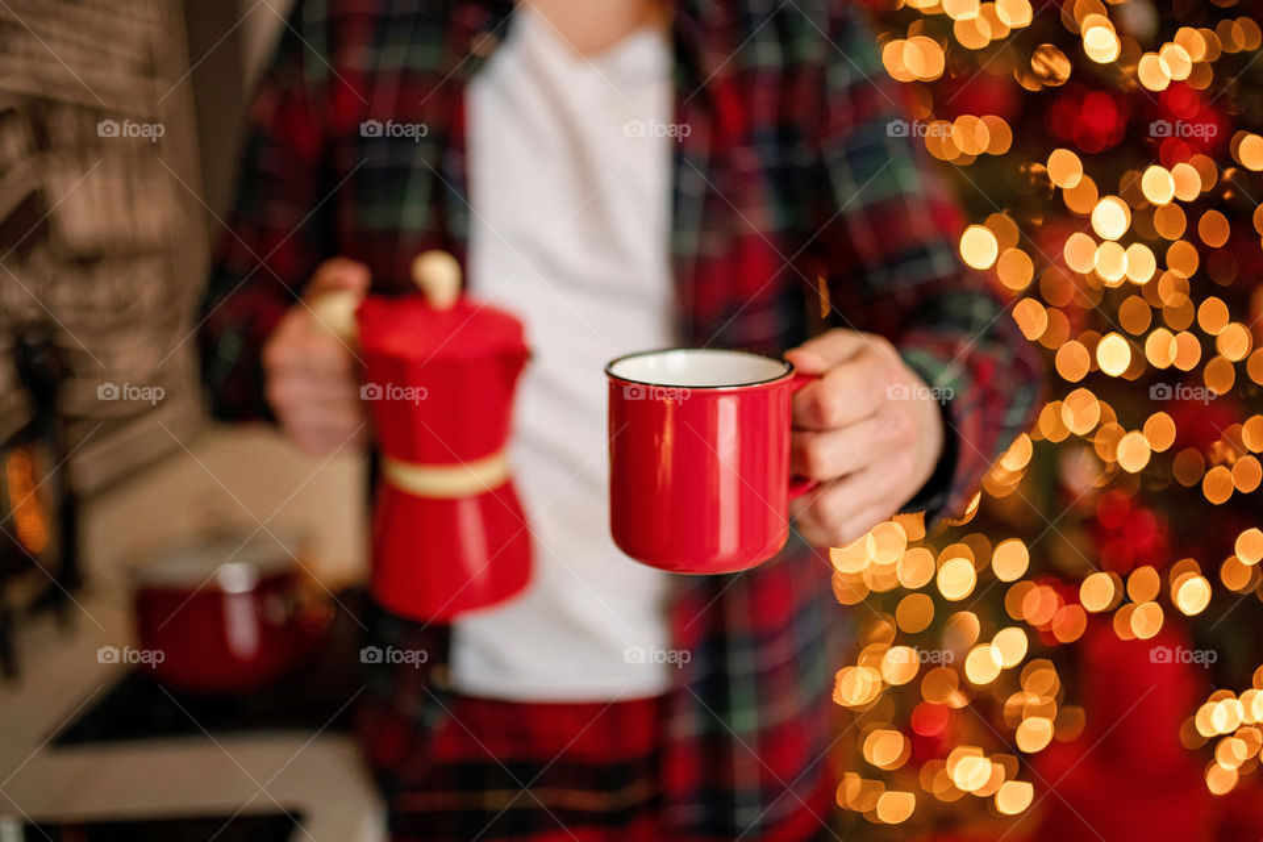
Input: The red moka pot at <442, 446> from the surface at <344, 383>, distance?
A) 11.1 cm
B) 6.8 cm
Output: B
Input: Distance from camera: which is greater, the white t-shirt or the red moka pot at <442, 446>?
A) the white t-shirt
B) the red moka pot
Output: A
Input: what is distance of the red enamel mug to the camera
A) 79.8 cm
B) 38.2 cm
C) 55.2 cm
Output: C
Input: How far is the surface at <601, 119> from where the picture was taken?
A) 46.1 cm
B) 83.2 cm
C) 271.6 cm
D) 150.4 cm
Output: B
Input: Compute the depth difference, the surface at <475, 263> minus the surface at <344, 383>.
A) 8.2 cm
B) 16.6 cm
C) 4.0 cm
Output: B
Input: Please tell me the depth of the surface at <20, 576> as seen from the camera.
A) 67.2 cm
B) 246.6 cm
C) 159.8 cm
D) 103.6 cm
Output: D
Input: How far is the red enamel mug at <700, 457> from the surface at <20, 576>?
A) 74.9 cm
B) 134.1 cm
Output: A
